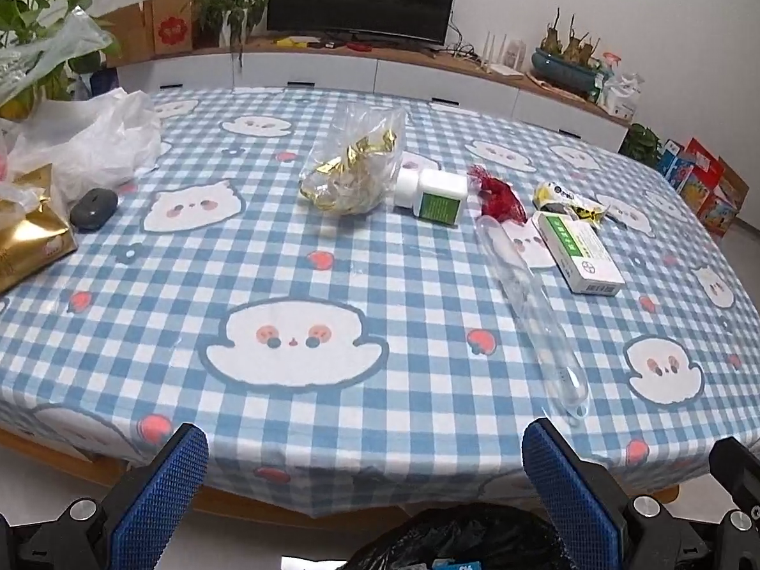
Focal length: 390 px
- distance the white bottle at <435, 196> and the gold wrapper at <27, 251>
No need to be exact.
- Just about 39 cm.
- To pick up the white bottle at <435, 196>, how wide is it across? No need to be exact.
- 7 cm wide.
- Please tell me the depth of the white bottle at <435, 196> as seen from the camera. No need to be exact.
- Approximately 35 cm.
